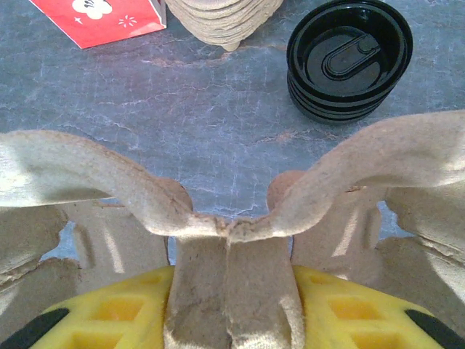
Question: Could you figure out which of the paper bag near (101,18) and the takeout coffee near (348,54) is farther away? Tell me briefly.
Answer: The paper bag.

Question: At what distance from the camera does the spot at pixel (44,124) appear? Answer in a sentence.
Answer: It's 0.33 m away.

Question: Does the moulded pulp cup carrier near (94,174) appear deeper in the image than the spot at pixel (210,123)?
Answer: No.

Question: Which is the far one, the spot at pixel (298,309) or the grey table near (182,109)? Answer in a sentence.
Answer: The farther one is the grey table near (182,109).

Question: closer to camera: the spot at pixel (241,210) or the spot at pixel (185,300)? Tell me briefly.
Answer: The spot at pixel (185,300), it seems.

